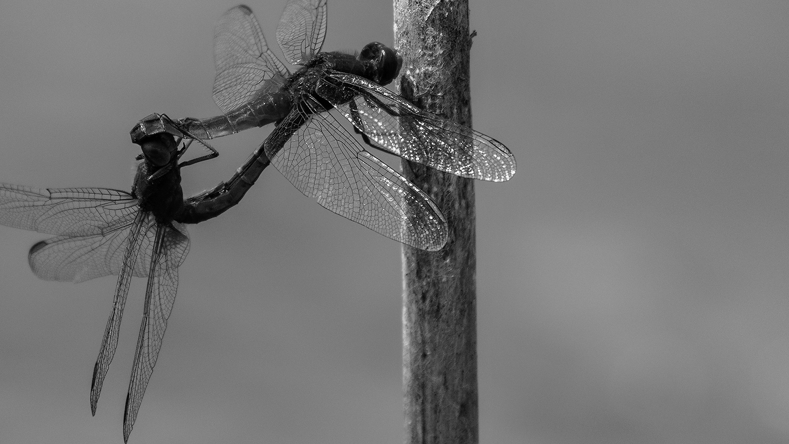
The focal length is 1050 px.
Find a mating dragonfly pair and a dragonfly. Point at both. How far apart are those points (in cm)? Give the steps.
Mating dragonfly pair: at (289, 150), depth ≈ 14.0 cm
Dragonfly: at (346, 98), depth ≈ 13.8 cm
Gap in the image plane ≈ 1.0 cm
Depth gap = 14.0 - 13.8 = 0.2 cm
Distance = sqrt(gap in the image plane^2 + depth gap^2) = sqrt(1.0^2 + 0.2^2) = 1.0 cm
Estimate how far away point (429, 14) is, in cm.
12.9
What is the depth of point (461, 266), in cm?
13.5
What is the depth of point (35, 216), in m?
0.155
